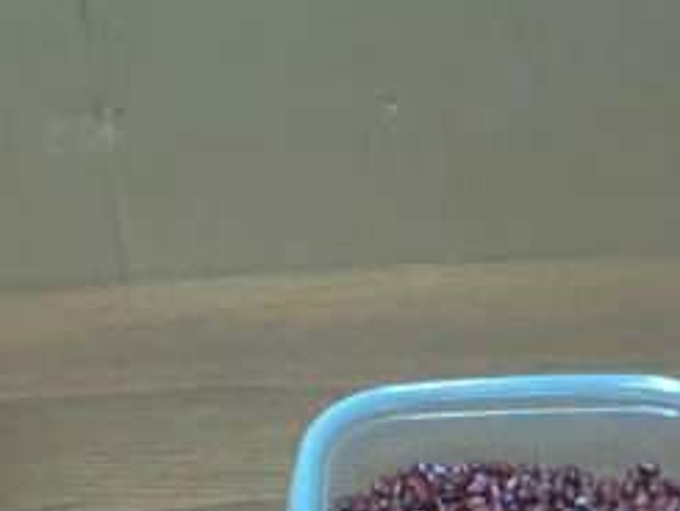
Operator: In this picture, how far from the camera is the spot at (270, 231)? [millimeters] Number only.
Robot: 629
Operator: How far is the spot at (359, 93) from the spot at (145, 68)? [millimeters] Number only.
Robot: 140
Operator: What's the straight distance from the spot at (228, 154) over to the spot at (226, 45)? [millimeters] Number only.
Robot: 72
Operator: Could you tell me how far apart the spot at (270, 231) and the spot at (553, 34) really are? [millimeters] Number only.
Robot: 222
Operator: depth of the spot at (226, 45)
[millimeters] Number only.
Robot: 581
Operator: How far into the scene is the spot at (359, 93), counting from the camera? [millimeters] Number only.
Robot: 591
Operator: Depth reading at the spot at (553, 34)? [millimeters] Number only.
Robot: 576
